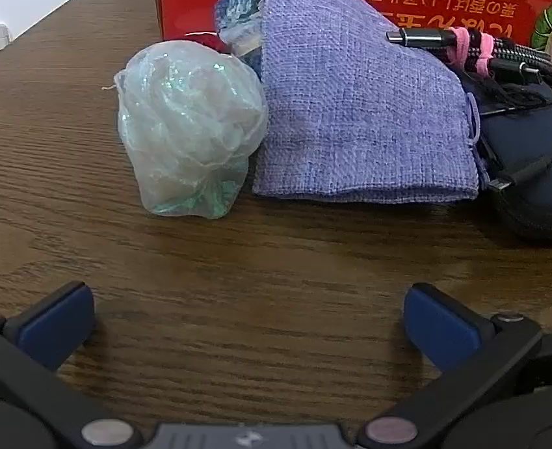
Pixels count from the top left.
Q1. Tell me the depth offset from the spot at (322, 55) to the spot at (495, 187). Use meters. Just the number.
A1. -0.036

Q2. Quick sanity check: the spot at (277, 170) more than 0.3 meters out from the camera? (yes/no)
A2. No.

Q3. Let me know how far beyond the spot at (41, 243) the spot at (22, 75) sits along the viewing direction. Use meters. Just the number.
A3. 0.099

